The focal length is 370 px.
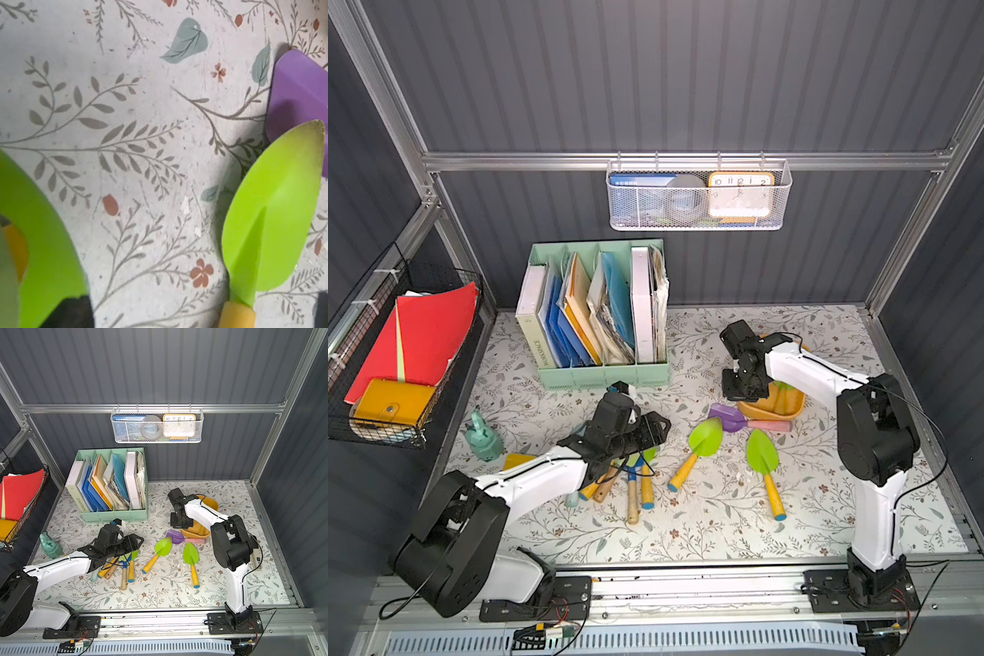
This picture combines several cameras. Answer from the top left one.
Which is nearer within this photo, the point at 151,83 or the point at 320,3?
the point at 151,83

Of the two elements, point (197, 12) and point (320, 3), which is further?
point (320, 3)

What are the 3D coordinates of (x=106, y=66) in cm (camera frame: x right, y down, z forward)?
(-2.5, -4.2, 16.9)

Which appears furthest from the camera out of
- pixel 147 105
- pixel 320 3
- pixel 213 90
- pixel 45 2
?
pixel 320 3

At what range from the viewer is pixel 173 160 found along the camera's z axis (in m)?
0.189

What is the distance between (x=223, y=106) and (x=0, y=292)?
136 mm

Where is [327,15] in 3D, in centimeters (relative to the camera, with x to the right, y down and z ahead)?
(12.8, -10.8, 26.8)

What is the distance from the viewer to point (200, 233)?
19.9 centimetres

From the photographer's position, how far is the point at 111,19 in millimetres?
170

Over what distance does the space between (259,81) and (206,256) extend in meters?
0.102

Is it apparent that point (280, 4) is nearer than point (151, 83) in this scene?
No

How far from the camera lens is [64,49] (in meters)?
0.159

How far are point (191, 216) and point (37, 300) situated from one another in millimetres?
82

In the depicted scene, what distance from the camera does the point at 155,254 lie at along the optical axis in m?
0.184

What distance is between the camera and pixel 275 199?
209mm

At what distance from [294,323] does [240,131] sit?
0.115 m

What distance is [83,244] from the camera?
16.5 centimetres

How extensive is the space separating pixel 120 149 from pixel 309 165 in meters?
0.113

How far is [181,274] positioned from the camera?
0.192 meters

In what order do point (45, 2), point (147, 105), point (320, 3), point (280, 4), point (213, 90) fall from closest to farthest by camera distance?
1. point (45, 2)
2. point (147, 105)
3. point (213, 90)
4. point (280, 4)
5. point (320, 3)

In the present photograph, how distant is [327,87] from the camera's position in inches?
9.38

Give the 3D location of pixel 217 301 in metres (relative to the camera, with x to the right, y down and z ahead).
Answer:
(0.029, 0.065, 0.205)

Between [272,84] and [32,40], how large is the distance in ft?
0.480
